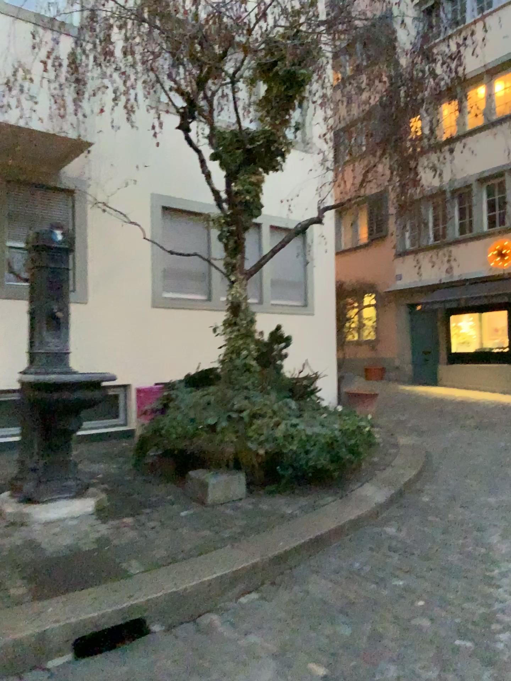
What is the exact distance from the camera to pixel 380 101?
13.3 ft

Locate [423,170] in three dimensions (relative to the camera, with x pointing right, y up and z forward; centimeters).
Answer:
(127, 122, 425)

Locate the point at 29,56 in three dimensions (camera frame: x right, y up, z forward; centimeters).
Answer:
(-143, 177, 360)

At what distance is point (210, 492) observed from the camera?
171 inches

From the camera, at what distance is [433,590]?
10.1ft

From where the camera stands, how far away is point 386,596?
301cm

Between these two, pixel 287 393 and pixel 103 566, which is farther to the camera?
pixel 287 393

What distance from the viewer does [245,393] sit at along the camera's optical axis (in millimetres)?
4863

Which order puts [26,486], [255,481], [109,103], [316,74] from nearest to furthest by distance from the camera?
[316,74] < [109,103] < [26,486] < [255,481]

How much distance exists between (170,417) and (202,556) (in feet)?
5.99

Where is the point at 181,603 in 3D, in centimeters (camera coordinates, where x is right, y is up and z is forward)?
(-39, -143, 299)

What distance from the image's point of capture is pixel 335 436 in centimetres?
486

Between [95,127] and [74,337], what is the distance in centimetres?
181

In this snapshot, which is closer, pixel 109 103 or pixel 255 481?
pixel 109 103

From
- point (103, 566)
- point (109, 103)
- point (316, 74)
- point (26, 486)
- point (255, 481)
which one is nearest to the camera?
point (103, 566)

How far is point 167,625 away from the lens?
2803 millimetres

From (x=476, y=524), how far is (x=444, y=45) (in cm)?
331

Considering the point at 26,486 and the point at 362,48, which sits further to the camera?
the point at 26,486

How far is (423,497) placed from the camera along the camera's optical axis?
15.3 feet

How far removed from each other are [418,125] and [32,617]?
3.94 metres

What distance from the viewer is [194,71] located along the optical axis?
11.2 feet

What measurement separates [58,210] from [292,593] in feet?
10.4

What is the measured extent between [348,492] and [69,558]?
2336 millimetres
